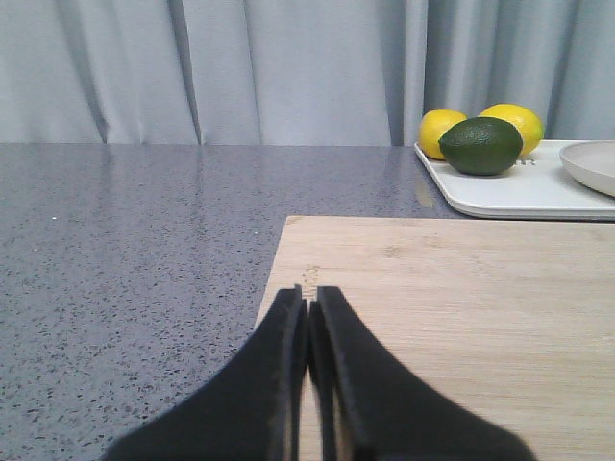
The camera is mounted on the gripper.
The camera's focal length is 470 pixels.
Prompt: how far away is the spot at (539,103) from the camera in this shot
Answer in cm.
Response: 67.0 cm from the camera.

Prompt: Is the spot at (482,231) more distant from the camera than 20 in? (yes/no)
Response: no

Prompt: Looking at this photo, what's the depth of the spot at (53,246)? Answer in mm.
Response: The camera is 371 mm from the spot at (53,246).

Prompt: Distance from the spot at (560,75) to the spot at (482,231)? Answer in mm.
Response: It comes to 447 mm.

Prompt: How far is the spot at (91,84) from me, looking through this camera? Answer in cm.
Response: Somewhere near 65.1 cm.

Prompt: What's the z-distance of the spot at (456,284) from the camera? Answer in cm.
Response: That's 28.7 cm.

